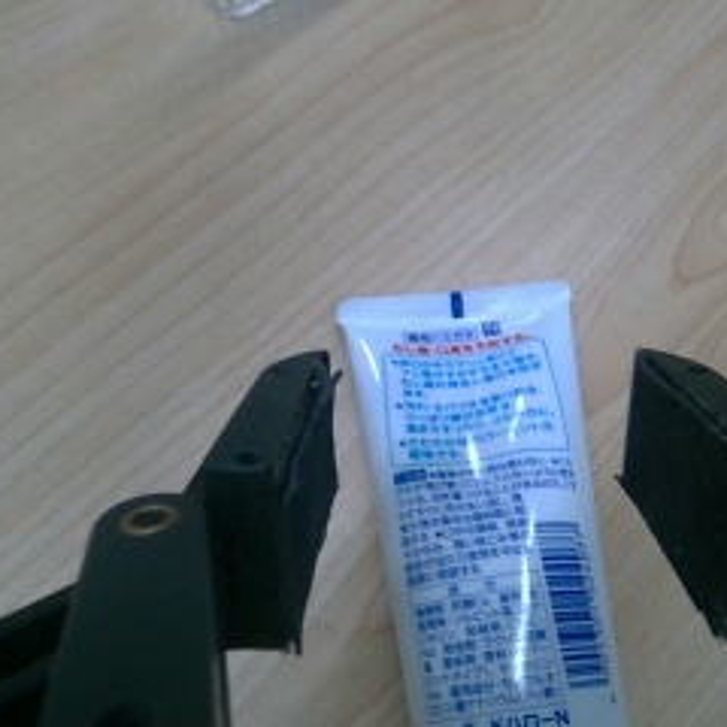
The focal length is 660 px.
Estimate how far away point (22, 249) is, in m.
0.185
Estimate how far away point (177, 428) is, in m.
0.170
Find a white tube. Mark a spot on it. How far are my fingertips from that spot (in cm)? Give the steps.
Where the fingertips would meet: pixel (468, 407), depth: about 11.4 cm
White tube: pixel (483, 501), depth: about 15.9 cm
Ahead = object depth - fingertip depth = 15.9 - 11.4 = 4.5 cm
Right of the fingertips: about 0.8 cm
Down from the fingertips: about 2.6 cm
Straight-line distance = sqrt(ahead^2 + right^2 + down^2) = sqrt(4.5^2 + 0.8^2 + 2.6^2) = 5.3 cm
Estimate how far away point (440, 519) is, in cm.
15.8
